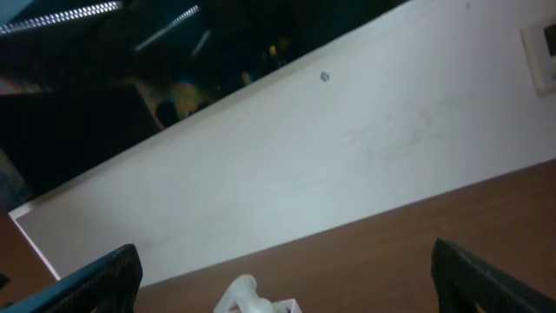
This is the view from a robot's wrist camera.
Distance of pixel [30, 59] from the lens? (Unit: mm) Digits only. 739
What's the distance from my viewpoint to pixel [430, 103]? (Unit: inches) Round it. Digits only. 22
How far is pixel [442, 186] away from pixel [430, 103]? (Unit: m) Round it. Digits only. 0.18
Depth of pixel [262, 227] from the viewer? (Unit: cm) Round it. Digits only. 72
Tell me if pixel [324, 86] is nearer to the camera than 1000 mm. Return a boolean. true
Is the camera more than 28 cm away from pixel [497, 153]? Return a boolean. true
